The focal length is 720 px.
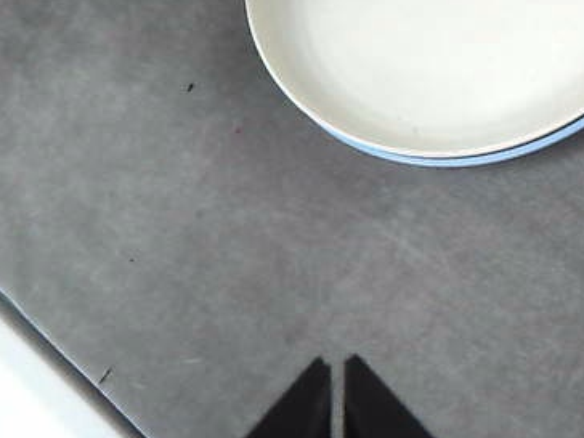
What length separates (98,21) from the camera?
1.440 ft

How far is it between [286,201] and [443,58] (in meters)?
0.10

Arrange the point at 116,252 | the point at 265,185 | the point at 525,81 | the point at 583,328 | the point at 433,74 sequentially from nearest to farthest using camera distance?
1. the point at 583,328
2. the point at 525,81
3. the point at 433,74
4. the point at 265,185
5. the point at 116,252

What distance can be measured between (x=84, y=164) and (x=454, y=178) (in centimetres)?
21.1

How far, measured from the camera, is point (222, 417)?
340 millimetres

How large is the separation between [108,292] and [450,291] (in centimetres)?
17.9

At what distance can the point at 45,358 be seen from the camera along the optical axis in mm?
388

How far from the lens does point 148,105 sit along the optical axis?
0.41 m

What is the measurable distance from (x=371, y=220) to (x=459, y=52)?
0.292 ft

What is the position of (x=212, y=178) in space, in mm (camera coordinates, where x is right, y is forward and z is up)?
(-41, 378, 21)

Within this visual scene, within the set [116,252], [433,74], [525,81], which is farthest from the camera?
[116,252]

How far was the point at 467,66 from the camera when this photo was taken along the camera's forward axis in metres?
0.33

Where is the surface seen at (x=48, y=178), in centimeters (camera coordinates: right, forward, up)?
(-13.8, 42.1, 2.3)

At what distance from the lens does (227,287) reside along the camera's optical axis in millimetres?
358

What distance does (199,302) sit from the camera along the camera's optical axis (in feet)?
1.19

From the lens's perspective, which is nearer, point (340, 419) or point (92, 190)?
point (340, 419)

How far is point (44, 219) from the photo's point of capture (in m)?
0.41

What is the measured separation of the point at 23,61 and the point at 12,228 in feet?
0.35

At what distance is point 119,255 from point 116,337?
0.04 metres

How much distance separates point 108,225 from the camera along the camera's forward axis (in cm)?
39.6

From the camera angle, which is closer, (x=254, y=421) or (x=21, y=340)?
(x=254, y=421)

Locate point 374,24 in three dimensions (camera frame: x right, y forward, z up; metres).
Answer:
(0.041, 0.357, 0.097)
